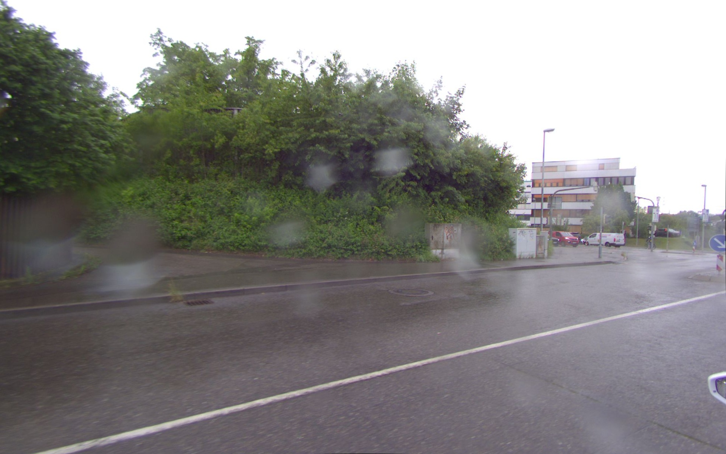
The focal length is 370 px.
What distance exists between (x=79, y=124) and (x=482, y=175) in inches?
740

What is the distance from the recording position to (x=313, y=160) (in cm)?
1696

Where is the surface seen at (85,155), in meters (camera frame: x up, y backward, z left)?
(1.56, -8.11, 6.10)

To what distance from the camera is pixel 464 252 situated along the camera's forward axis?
17.2 metres

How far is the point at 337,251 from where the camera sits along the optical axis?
46.6ft

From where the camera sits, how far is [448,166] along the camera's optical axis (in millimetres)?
20288

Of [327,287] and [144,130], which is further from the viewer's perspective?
[144,130]

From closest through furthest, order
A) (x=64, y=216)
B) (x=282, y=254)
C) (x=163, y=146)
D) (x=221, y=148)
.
(x=64, y=216) → (x=282, y=254) → (x=163, y=146) → (x=221, y=148)

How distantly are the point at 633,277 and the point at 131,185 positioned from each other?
1952 cm

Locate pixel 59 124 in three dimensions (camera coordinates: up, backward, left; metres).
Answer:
(2.18, -8.02, 6.59)

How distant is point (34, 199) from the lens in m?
8.26

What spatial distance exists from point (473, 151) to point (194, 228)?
617 inches

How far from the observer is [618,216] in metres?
65.9

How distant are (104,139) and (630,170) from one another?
3479 inches

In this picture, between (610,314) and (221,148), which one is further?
(221,148)

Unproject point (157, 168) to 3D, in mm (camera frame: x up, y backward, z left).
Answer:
(2688, -17056, 9536)

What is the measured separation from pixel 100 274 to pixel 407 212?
40.3 feet

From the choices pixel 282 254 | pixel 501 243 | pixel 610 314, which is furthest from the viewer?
pixel 501 243

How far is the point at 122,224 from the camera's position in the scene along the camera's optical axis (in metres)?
14.2

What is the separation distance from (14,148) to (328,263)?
30.4 ft

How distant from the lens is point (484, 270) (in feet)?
43.5

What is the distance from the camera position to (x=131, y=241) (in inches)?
551

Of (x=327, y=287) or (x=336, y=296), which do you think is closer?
(x=327, y=287)
